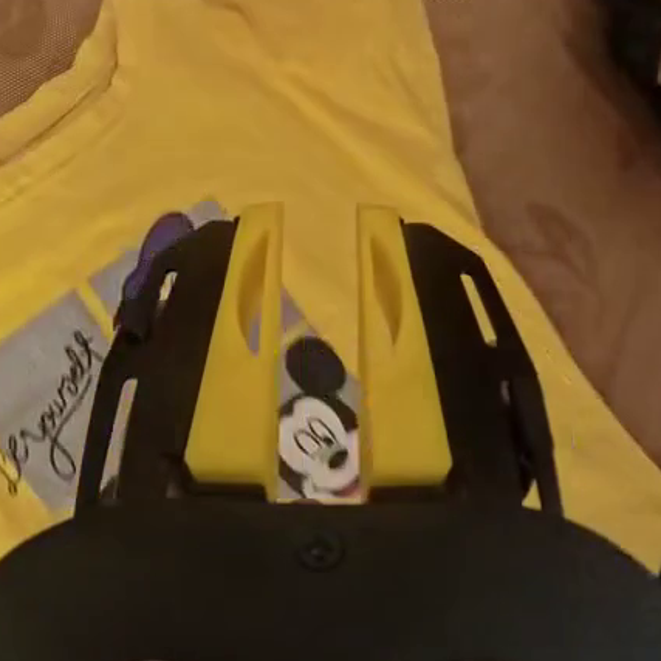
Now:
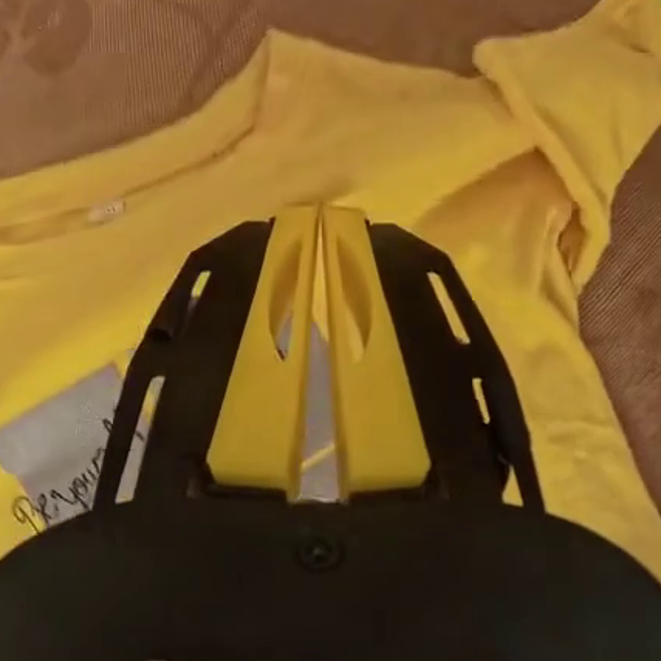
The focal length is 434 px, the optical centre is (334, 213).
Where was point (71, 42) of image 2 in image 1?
[32, 33]
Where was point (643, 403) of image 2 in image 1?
[559, 305]
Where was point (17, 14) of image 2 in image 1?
out of view
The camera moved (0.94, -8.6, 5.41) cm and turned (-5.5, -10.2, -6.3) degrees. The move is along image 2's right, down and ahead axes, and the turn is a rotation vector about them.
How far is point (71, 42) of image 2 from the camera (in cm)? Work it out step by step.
Match in image 1: (32, 33)
Lens distortion: too large to triangulate
Estimated depth ≈ 27.9 cm
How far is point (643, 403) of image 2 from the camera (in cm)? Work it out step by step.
Match in image 1: (559, 305)
Lens distortion: too large to triangulate
Estimated depth ≈ 31.6 cm
